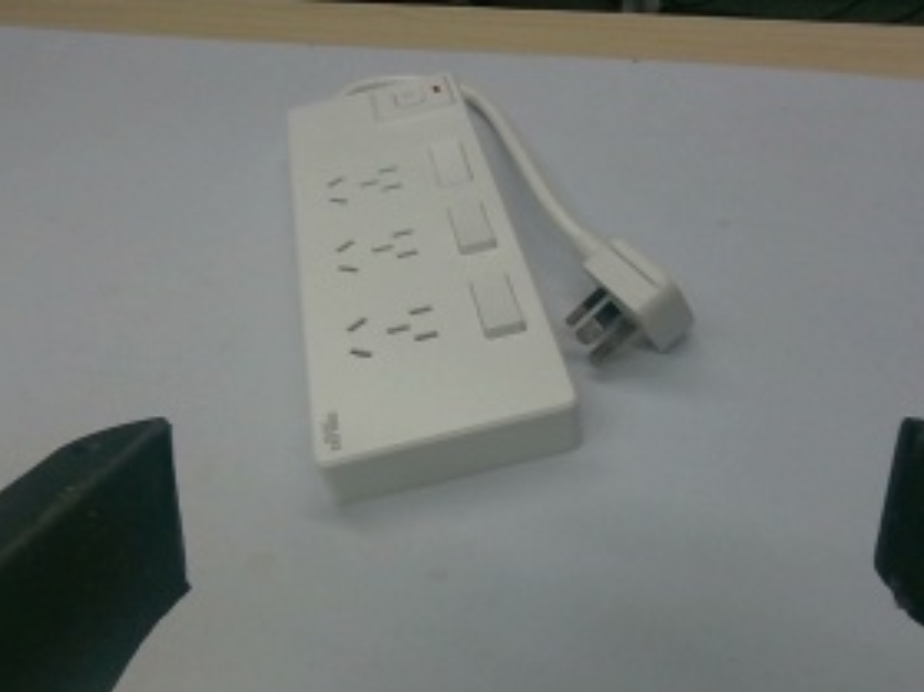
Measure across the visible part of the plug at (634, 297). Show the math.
Real size: about 3.7 cm
Opposite edges: (576, 331), (668, 278)
Size in pixels = sqrt((668 - 576)^2 + (331 - 278)^2) = 106 px
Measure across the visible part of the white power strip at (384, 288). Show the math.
Real size: about 8.4 cm
Opposite edges: (303, 309), (522, 255)
Size in pixels = sqrt((522 - 303)^2 + (309 - 255)^2) = 226 px
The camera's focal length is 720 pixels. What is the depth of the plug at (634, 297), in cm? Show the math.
Depth = focal length * real size / size in pixels = 720 * 3.7 / 106 = 25.1 cm
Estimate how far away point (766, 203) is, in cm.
30.1
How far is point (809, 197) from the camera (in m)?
0.300
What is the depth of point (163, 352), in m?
0.297
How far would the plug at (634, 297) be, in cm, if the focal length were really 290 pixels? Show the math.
Depth = focal length * real size / size in pixels = 290 * 3.7 / 106 = 10.1 cm
